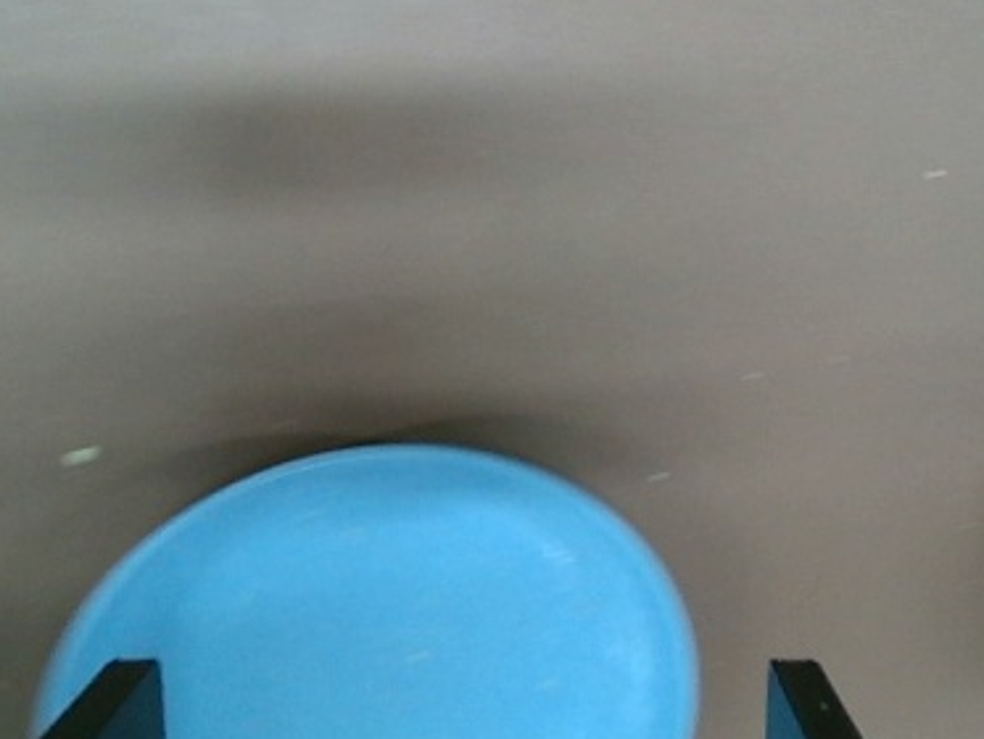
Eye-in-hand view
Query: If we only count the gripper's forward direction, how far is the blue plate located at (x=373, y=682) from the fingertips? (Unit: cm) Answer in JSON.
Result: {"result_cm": 16.3}
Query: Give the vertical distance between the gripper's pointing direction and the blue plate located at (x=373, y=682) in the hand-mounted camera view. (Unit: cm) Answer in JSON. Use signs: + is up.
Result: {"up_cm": -7.9}
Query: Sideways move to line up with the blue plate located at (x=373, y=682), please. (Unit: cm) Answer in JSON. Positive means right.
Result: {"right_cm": -4.2}
